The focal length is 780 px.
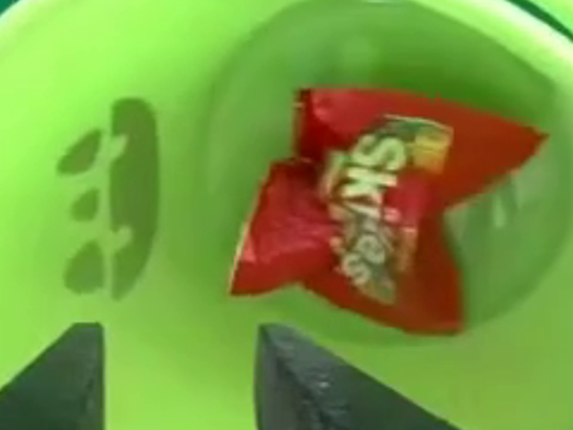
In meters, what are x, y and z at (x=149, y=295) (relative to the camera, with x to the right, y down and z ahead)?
(-0.038, 0.022, 0.213)

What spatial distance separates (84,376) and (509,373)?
0.154 m

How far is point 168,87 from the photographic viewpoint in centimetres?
20.4

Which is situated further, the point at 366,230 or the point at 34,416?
the point at 366,230

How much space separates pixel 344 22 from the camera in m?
0.213

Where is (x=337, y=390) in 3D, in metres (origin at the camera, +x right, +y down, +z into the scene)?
(0.005, 0.019, 0.085)

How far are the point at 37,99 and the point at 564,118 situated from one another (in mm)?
128

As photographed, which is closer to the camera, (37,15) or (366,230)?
(37,15)

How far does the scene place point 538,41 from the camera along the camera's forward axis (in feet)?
0.334

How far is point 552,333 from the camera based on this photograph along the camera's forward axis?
0.698 ft

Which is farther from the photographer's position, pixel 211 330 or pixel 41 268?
pixel 211 330

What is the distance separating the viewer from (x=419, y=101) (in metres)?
0.193

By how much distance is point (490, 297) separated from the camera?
228 millimetres

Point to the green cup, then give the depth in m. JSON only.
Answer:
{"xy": [60, 170], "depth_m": 0.180}

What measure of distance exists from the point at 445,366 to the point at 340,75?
3.33 inches

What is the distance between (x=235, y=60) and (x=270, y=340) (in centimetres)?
13.3

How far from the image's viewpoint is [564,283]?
0.216 metres

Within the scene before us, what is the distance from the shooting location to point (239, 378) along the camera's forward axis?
0.214 m
